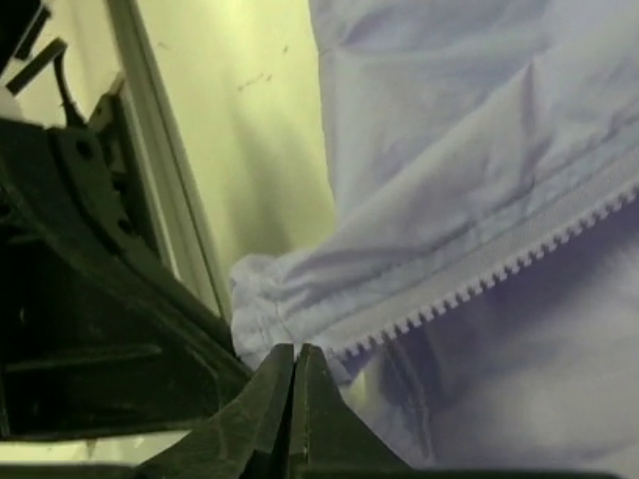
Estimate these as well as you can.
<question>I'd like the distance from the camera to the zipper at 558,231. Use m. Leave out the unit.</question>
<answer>0.152</answer>
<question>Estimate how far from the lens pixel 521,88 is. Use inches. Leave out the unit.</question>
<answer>6.2</answer>
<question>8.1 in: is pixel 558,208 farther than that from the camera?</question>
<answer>no</answer>
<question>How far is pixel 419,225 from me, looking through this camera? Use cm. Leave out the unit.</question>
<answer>16.3</answer>
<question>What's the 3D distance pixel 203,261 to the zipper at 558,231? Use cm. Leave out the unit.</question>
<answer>19.9</answer>
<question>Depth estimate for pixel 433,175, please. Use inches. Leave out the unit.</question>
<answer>6.3</answer>
